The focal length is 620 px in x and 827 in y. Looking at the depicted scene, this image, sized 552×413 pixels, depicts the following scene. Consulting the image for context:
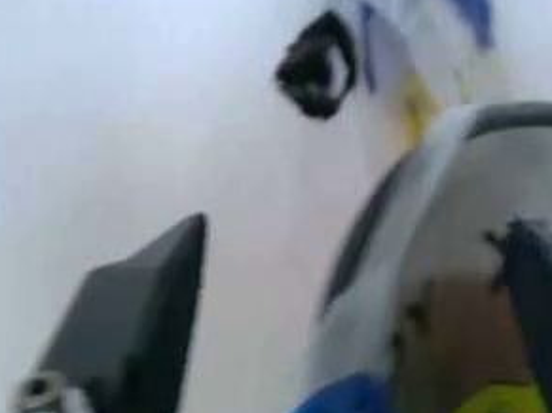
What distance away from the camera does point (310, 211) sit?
514 millimetres

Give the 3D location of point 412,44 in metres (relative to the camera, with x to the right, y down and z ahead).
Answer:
(0.089, -0.079, 0.401)

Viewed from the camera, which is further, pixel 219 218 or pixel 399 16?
pixel 219 218

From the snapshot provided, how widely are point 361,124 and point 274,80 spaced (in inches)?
3.09

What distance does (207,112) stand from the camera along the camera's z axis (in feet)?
1.569

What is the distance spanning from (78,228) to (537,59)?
0.395 metres

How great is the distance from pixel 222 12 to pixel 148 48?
58 mm

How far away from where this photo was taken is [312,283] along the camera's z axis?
1.732ft

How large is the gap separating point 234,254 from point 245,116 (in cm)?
8.6

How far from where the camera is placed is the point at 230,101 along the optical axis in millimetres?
480

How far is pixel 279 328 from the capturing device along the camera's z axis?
0.532 m

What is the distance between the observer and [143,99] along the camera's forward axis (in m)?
0.466

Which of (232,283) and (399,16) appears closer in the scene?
(399,16)

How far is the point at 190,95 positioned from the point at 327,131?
111 millimetres

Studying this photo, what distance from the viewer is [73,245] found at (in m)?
0.479

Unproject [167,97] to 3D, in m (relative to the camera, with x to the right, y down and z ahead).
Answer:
(-0.080, -0.061, 0.470)

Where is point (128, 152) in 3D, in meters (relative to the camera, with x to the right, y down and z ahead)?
(-0.111, -0.030, 0.472)

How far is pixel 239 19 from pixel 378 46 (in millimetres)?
110

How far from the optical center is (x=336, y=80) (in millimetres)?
491

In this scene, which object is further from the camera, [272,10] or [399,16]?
[272,10]

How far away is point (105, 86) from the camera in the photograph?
0.459m
